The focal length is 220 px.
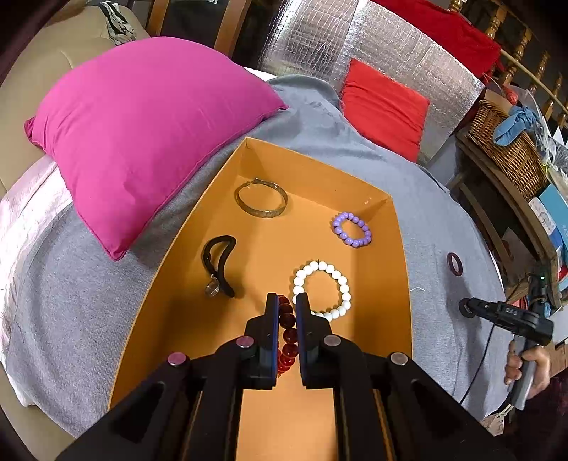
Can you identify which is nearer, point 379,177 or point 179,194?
point 179,194

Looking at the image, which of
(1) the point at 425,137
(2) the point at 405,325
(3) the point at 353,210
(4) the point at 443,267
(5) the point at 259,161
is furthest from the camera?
(1) the point at 425,137

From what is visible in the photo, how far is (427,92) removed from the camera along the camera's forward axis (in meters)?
0.657

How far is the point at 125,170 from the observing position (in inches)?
5.75

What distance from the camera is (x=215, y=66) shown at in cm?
24.0

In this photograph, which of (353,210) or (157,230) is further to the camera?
(353,210)

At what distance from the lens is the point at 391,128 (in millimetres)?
690

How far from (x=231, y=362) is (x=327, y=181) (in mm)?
239

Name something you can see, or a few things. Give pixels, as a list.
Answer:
- red bead bracelet (287, 331)

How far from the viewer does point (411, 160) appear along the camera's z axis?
0.739m

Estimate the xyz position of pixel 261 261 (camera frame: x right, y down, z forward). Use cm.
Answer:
(-2.2, 1.7, 21.0)

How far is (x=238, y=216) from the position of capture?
23.3 cm

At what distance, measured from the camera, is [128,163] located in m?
0.148

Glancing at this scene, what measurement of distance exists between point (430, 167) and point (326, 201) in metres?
1.098

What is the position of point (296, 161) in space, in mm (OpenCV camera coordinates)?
(16, -98, 247)

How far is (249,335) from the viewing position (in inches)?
3.42

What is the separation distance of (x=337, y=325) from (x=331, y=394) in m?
0.068

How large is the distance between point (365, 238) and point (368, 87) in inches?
30.77
